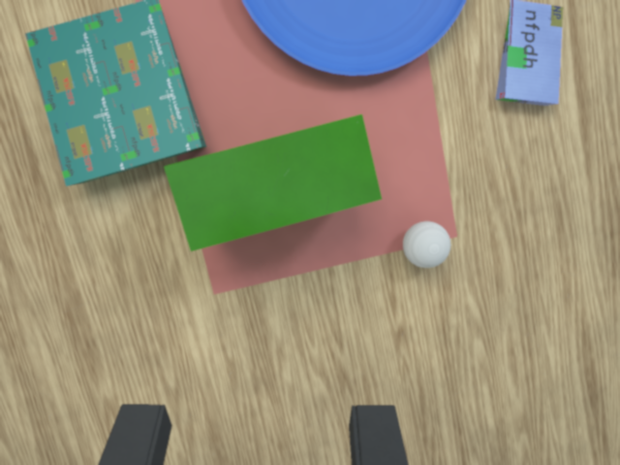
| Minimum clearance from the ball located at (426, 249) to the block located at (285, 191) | 2.2 inches |
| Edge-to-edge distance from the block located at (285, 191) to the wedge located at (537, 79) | 5.4 inches |
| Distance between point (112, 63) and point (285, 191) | 7.2 inches |
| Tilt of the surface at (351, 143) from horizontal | 0 deg |
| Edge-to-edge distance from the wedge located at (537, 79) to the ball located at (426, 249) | 4.7 inches |
